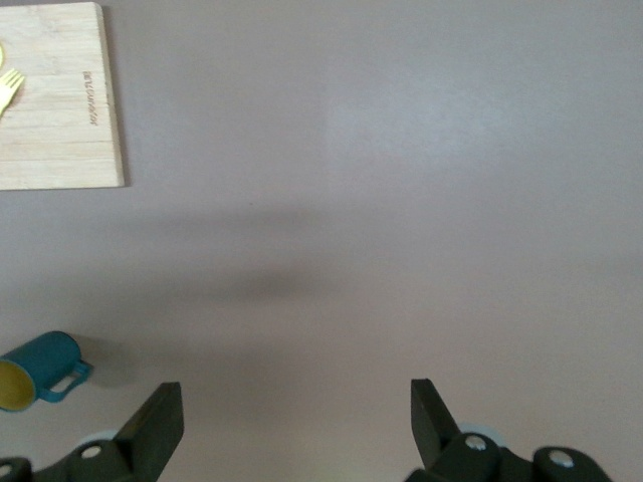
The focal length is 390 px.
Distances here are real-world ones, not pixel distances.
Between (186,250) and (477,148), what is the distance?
440 mm

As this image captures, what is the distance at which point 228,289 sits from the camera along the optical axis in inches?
23.27

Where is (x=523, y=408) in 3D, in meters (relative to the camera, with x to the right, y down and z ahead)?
(0.307, 0.255, 0.592)

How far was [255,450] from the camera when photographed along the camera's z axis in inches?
25.55

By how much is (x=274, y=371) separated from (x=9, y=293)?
0.45 metres

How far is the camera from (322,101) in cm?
52.2

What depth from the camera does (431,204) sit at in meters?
0.54

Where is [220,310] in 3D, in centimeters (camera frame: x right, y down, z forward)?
(-16.0, 10.5, 60.0)

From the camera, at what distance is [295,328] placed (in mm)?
595

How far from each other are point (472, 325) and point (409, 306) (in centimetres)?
9.7

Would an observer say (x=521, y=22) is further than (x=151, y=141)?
No

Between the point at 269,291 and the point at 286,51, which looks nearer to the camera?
the point at 286,51

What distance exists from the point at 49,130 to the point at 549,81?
67.7 cm

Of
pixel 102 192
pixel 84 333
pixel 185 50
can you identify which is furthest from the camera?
pixel 84 333

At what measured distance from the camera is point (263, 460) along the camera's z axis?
25.68 inches

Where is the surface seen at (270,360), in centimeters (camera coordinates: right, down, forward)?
(-8.4, 18.6, 61.1)

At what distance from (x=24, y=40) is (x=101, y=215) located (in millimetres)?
246

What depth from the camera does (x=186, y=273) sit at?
0.59 m

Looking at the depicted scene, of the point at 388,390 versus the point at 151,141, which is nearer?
the point at 151,141

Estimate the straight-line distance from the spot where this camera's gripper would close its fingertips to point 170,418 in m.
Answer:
0.05

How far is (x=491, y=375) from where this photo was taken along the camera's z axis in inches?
23.02

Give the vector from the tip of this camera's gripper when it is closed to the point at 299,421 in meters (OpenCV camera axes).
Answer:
(-0.028, 0.231, 0.466)

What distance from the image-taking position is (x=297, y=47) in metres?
0.51

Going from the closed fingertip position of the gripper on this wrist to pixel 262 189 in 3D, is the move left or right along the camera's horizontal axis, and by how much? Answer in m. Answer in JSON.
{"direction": "left", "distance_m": 0.076}

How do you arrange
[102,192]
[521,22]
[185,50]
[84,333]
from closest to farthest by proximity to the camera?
[521,22]
[185,50]
[102,192]
[84,333]

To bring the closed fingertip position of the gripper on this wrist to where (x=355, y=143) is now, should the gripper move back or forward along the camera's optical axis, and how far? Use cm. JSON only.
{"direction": "forward", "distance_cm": 36.6}

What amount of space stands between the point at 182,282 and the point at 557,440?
0.63m
